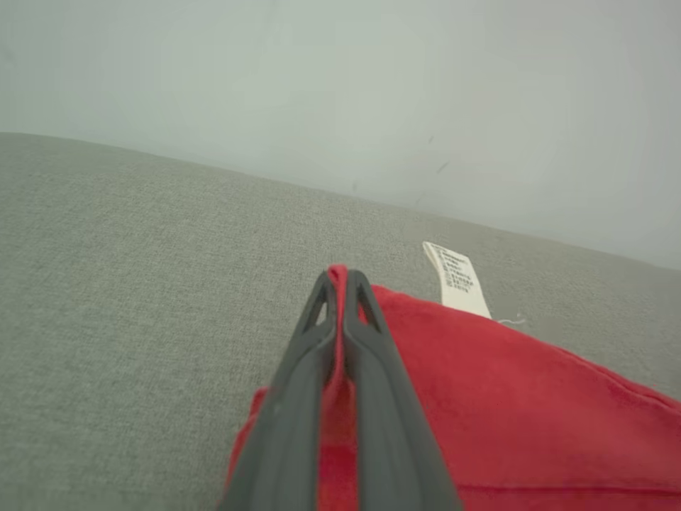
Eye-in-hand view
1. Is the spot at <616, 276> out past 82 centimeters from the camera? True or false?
false
